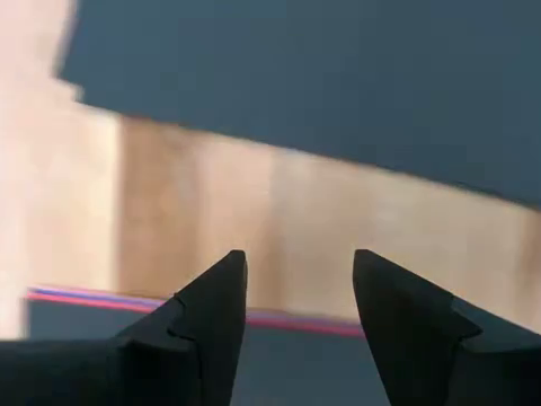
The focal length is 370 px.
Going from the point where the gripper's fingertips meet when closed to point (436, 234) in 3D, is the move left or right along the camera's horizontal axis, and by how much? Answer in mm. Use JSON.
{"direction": "right", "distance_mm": 42}

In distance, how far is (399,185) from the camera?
0.379 feet

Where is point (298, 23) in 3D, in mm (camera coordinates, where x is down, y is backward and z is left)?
(-58, -118, -9)

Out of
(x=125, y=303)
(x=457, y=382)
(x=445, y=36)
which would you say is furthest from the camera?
(x=125, y=303)

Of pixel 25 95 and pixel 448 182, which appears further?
pixel 25 95

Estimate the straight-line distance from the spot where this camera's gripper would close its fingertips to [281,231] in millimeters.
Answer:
18

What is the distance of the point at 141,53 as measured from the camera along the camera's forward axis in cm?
12.7

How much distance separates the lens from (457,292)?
4.51 inches

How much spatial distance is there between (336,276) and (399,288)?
0.139 feet

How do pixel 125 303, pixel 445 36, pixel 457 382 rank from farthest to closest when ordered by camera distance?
pixel 125 303
pixel 445 36
pixel 457 382

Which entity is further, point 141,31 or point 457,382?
point 141,31

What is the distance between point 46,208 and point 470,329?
0.462 ft

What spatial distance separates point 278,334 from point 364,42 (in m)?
0.100

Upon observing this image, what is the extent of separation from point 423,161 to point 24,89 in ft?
0.473

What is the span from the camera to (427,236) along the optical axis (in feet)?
0.377

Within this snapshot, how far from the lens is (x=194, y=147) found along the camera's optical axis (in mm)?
126

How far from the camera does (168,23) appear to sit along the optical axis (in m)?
0.125

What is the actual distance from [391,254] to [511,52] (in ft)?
0.231

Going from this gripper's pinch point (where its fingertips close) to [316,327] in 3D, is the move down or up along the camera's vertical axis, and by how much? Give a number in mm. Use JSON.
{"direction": "down", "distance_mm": 22}

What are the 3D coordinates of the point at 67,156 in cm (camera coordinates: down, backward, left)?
(-1.7, -13.4, 7.5)

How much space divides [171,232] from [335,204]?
5.7 centimetres

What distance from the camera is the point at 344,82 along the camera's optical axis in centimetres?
11.6

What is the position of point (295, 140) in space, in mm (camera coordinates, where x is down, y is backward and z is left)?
(-20, -120, -8)

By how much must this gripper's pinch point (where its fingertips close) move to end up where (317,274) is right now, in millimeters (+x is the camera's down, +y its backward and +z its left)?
(4, -12, -5)

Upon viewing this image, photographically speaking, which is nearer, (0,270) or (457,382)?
(457,382)

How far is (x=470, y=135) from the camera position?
111mm

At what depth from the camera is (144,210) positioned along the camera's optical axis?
13.0 cm
